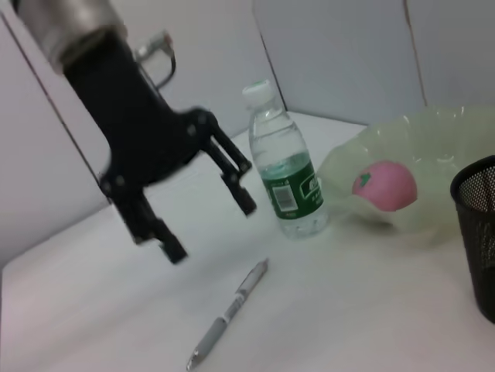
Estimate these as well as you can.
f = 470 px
Suppose someone pokes the fruit plate at (x=437, y=141) so it slides right in the picture; does it go toward the centre or away from the centre of the frame?
(A) toward the centre
(B) away from the centre
Answer: B
If a grasp were aimed at the exact centre of this view, on which side of the gripper would the fruit plate at (x=437, y=141) be, left or right?
(A) right
(B) left
Answer: A
